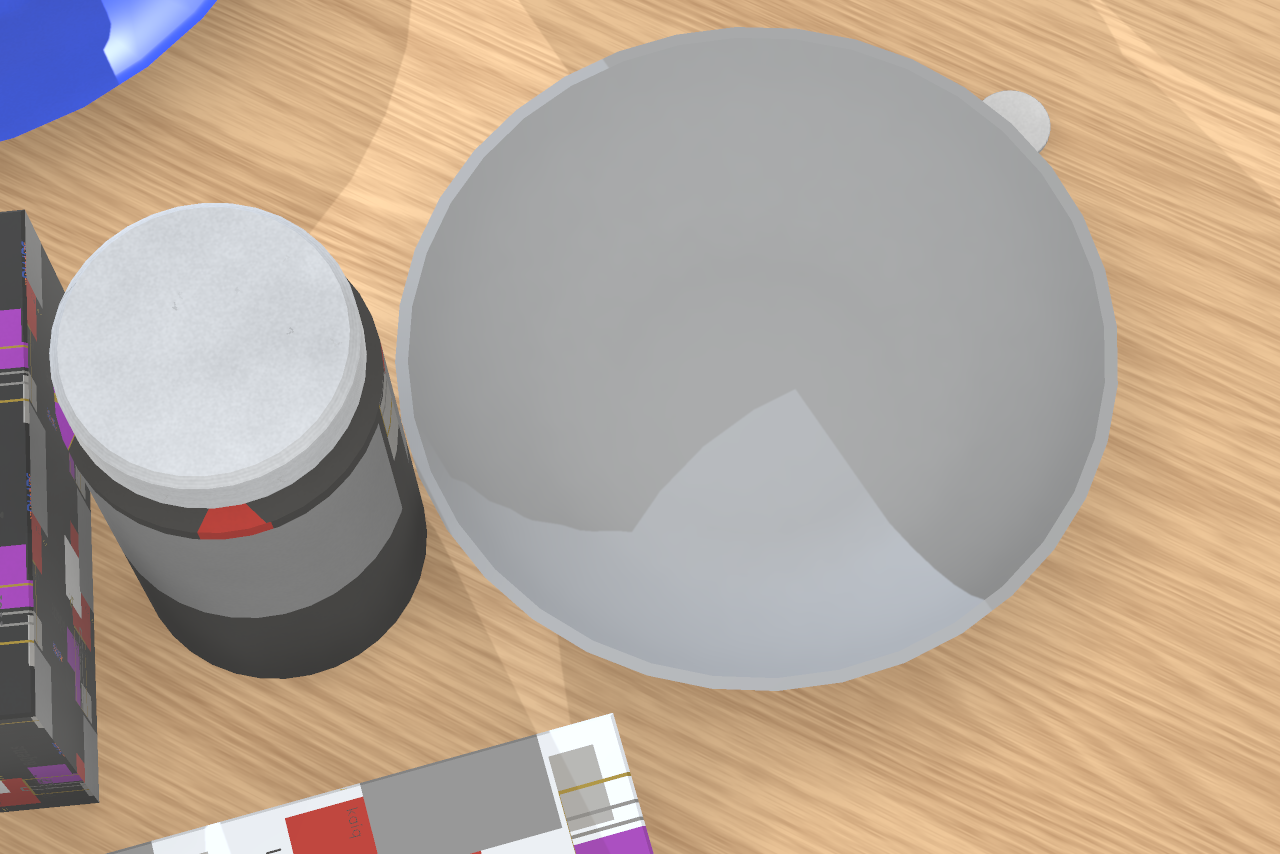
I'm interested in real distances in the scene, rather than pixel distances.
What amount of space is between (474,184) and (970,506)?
0.141 metres

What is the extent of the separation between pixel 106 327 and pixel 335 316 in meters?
0.047

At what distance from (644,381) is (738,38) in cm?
8.7

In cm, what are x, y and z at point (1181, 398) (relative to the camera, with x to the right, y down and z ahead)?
(13.2, -0.7, 74.6)

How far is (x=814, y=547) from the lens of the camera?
2.393 ft

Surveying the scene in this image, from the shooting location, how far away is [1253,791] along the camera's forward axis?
70.9cm

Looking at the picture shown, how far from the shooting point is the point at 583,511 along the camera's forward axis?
2.399 ft

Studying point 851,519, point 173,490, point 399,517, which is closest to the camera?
point 173,490

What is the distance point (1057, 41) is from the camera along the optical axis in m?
0.783

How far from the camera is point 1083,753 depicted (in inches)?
28.08

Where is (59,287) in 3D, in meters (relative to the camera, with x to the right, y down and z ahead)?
(-0.138, -0.033, 0.728)

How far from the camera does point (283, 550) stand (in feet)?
2.106

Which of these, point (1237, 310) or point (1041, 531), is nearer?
point (1041, 531)

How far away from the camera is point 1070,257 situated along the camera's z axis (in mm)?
725

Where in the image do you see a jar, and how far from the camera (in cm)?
(241,437), 61.1 cm

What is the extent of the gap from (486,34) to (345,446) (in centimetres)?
19.2

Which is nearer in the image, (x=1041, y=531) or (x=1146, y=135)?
(x=1041, y=531)

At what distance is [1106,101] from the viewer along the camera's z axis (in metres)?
0.776
